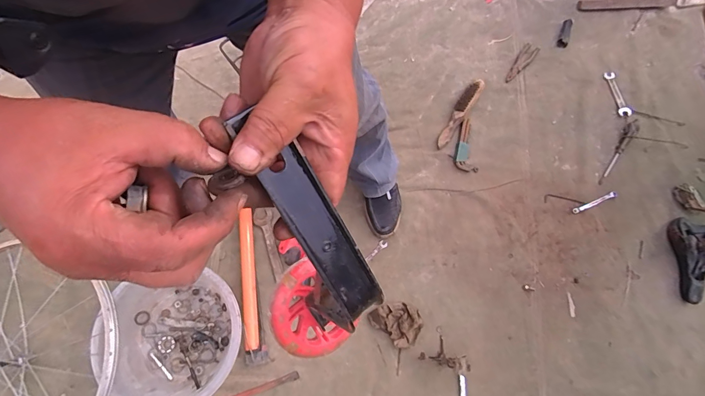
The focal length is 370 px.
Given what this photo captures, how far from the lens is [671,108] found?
3.641 feet

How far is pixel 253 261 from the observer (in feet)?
3.34

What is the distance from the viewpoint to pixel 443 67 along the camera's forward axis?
122.6 cm

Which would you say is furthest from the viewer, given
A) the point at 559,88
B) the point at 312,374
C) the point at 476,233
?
the point at 559,88

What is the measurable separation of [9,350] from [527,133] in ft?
4.90

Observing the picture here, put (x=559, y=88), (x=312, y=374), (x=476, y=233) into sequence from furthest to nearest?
(x=559, y=88) > (x=476, y=233) > (x=312, y=374)

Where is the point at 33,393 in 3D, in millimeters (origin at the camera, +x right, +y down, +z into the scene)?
(-759, 465, 884)

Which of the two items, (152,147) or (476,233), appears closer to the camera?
(152,147)

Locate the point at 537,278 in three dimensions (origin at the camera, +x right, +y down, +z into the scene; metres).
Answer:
(0.496, 0.216, 0.995)

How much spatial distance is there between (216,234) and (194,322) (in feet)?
3.06

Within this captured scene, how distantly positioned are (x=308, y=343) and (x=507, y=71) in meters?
1.14

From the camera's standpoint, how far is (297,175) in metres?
0.23

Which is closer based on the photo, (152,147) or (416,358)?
(152,147)

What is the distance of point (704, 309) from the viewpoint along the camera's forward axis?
3.022ft

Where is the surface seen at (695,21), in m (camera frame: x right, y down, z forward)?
(1.129, -0.580, 1.223)

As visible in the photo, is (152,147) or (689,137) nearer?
(152,147)

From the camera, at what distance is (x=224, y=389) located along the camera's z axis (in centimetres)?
94.3

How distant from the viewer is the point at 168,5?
325mm

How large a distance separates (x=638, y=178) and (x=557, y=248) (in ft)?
1.01

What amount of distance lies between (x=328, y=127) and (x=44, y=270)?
1.15 metres

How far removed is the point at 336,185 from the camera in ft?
0.81

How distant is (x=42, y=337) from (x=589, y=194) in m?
1.51

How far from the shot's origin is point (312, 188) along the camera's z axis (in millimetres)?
239
